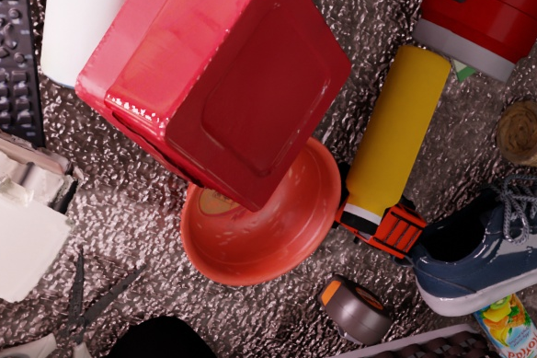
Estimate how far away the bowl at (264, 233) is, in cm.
63.5
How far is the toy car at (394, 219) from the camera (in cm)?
68.9
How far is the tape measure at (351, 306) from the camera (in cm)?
72.2
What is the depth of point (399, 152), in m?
0.624
